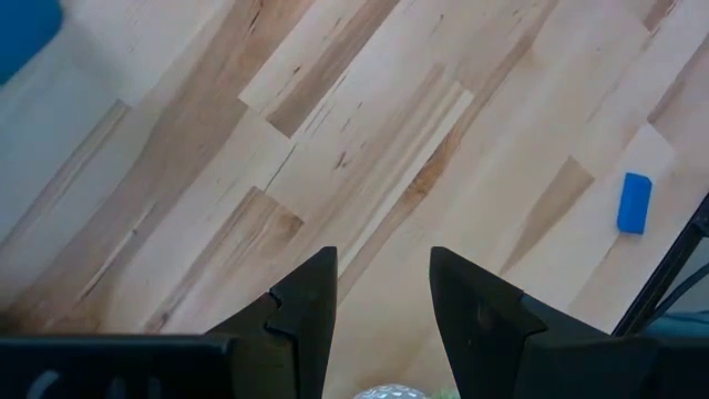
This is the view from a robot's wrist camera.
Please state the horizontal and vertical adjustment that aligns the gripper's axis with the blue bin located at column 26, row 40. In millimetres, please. 208 mm to the left; 74 mm up
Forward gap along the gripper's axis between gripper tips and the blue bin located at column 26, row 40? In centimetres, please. about 13.6 cm
